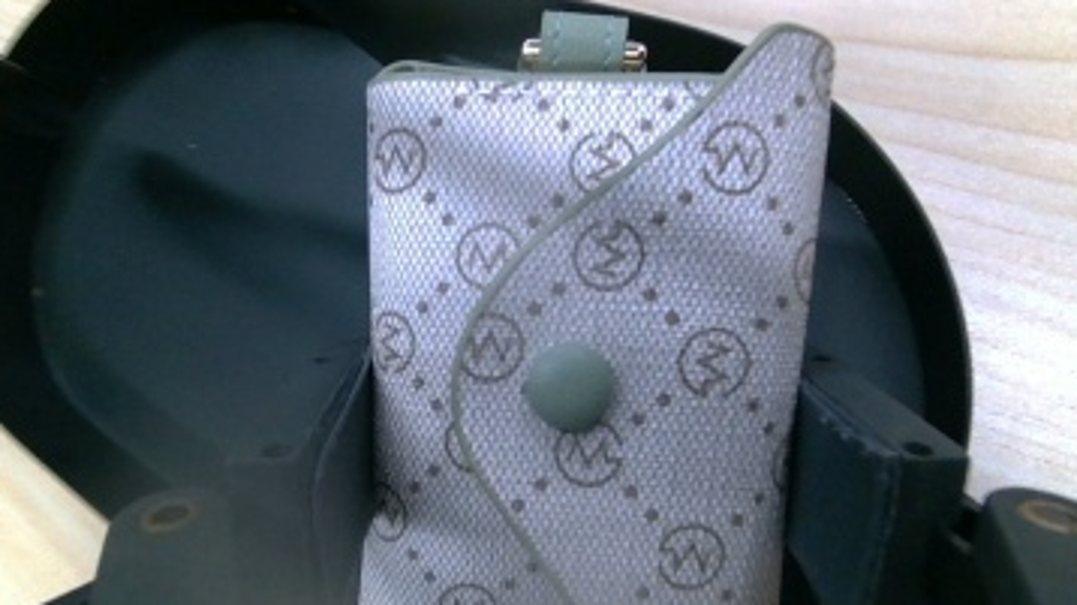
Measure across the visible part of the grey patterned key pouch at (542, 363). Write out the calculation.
Real span ≈ 5.3 cm
Edges: (374, 360), (798, 369)
Span in pixels = √((798 − 374)² + (369 − 360)²) = 424 px
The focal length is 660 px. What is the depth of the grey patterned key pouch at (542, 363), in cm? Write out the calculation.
Distance = focal length × real span ÷ span in pixels = 660 × 5.3 ÷ 424 = 8.2 cm
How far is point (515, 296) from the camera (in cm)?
7.9
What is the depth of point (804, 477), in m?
0.082
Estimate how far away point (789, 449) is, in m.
0.083
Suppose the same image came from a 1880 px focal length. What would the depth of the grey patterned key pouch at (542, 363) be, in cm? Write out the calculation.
Distance = focal length × real span ÷ span in pixels = 1880 × 5.3 ÷ 424 = 23.5 cm
